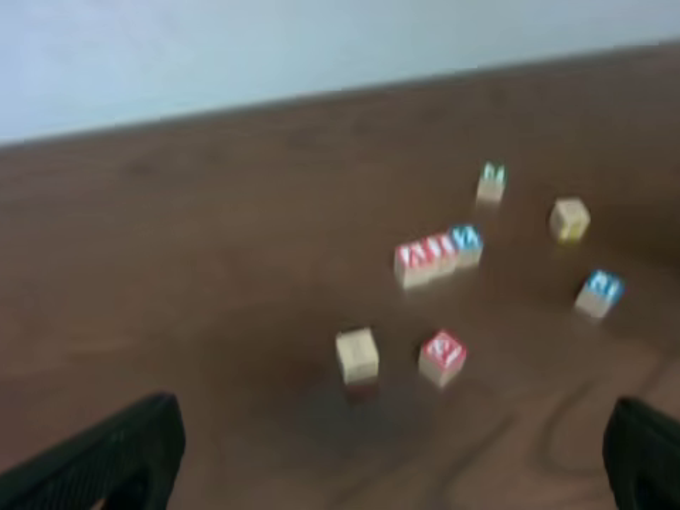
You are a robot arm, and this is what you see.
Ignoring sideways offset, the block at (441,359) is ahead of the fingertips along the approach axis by 0.24 m.
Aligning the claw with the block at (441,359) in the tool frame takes 0.04 m right and 0.17 m down.
